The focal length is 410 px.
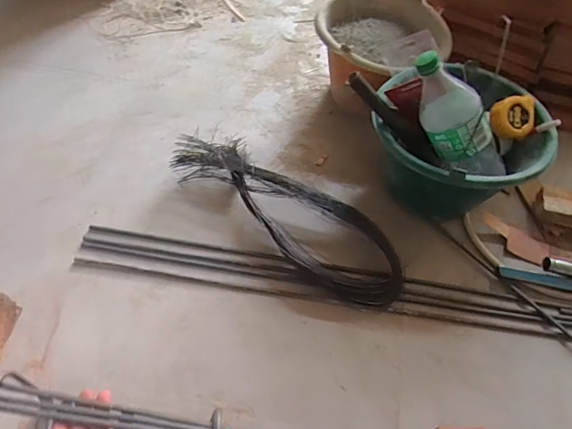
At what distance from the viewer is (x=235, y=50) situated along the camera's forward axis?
0.974 m

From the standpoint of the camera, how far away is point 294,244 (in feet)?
2.158

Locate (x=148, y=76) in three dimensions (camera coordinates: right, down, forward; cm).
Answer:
(-30.4, -30.5, 90.3)

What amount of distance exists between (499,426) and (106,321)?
0.602 meters

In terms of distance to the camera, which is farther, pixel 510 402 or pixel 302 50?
pixel 302 50

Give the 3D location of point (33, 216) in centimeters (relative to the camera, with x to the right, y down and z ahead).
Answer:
(-44.8, 0.3, 72.2)

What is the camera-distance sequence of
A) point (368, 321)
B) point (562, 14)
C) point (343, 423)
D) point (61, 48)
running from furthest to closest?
point (61, 48)
point (562, 14)
point (368, 321)
point (343, 423)

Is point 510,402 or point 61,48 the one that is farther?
point 61,48

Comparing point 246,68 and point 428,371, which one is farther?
point 246,68

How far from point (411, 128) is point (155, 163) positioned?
48.2 cm

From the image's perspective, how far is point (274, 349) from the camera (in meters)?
0.616

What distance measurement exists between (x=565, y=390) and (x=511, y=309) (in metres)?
0.132

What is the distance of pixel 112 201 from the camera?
2.441 feet

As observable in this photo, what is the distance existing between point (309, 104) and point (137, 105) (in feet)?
1.199

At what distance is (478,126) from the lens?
566 mm

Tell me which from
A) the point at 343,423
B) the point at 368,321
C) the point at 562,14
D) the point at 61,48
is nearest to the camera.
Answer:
the point at 343,423

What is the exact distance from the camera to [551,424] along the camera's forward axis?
0.589m

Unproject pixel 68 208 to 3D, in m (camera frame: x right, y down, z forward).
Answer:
(-0.392, -0.011, 0.733)

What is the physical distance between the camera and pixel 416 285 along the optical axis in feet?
2.258

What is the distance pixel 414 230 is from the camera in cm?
71.5

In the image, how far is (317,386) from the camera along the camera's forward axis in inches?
23.44

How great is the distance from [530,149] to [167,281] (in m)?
0.621

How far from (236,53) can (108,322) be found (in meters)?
0.660
